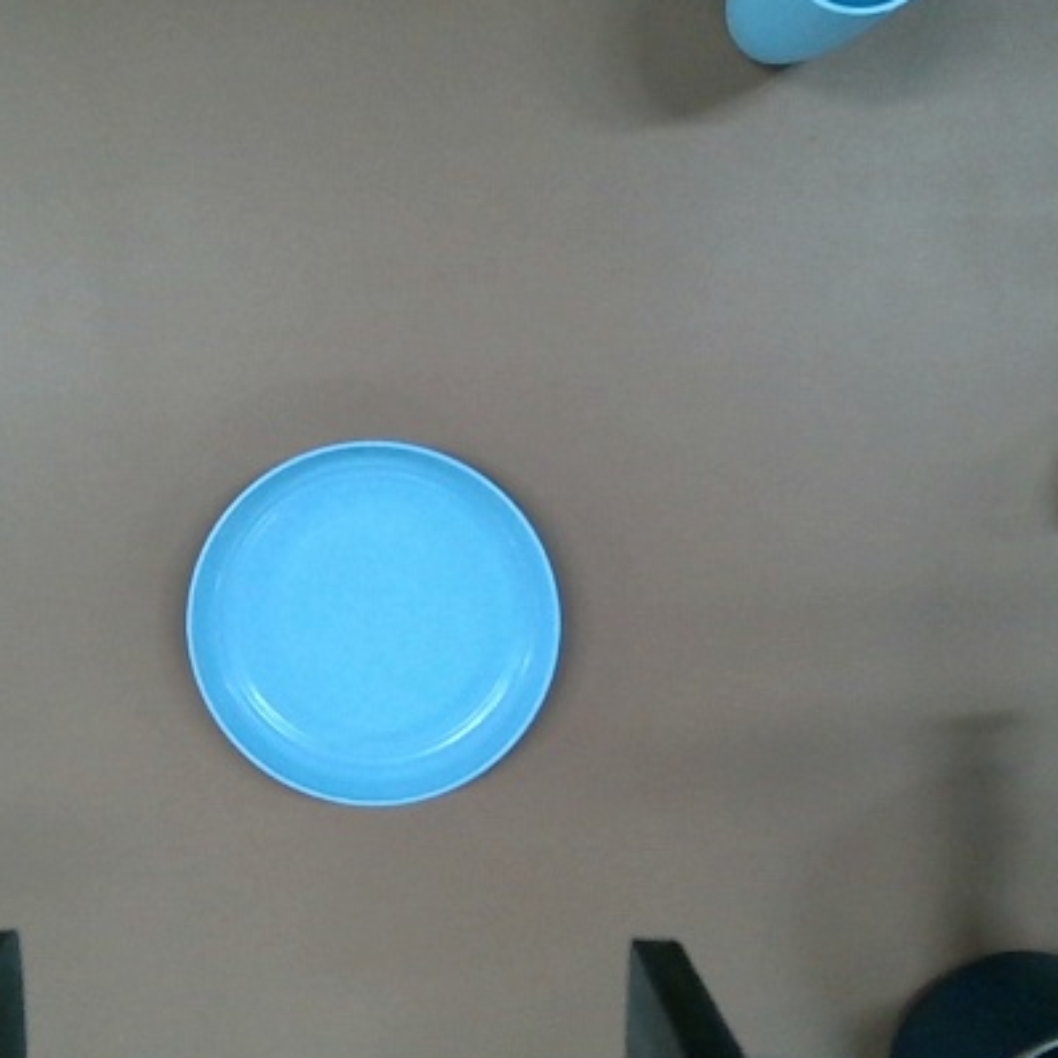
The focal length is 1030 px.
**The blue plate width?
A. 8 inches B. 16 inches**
A

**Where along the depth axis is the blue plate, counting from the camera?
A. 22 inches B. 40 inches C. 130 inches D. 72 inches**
A

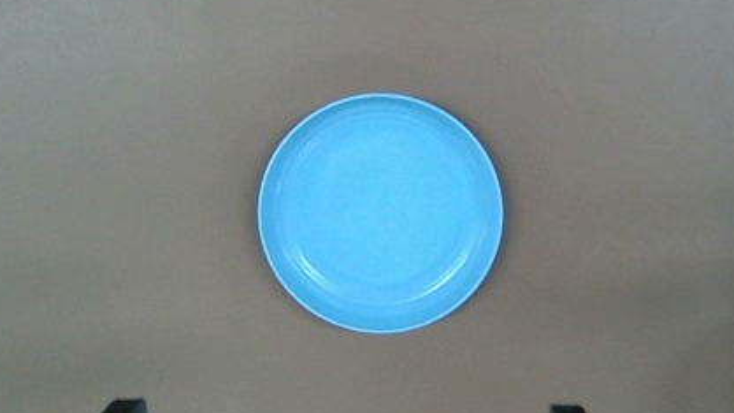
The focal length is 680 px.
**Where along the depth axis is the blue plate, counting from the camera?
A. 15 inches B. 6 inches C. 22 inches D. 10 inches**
C

